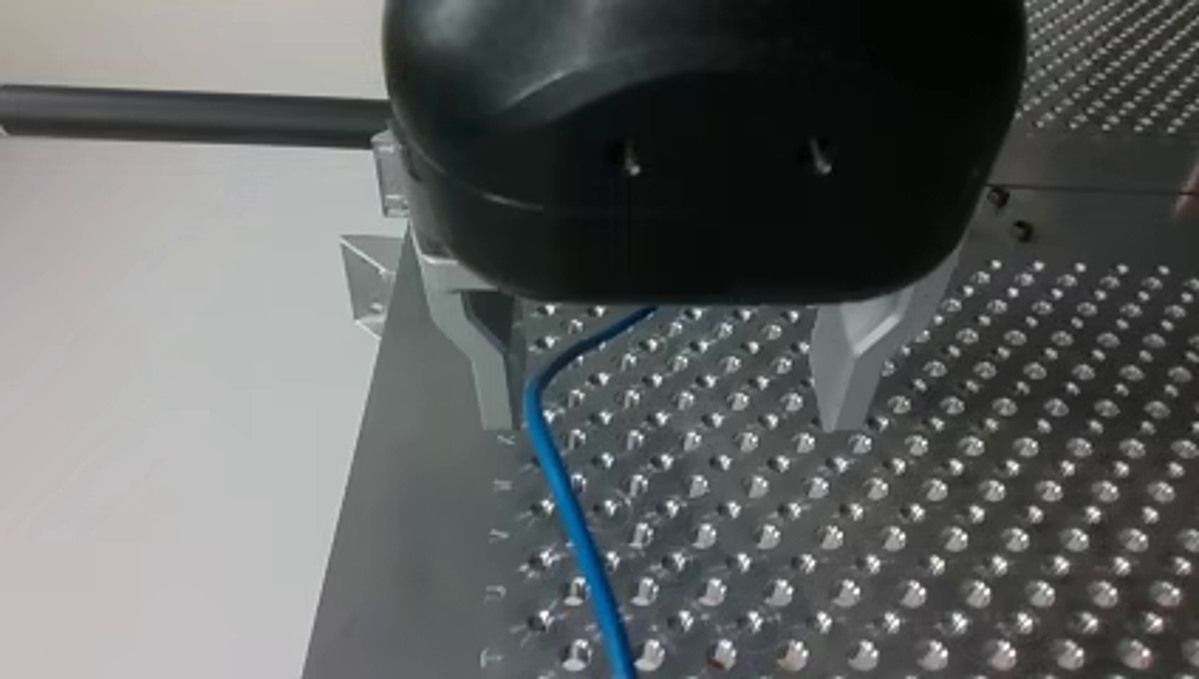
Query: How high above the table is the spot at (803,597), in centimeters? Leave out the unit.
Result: 0.0
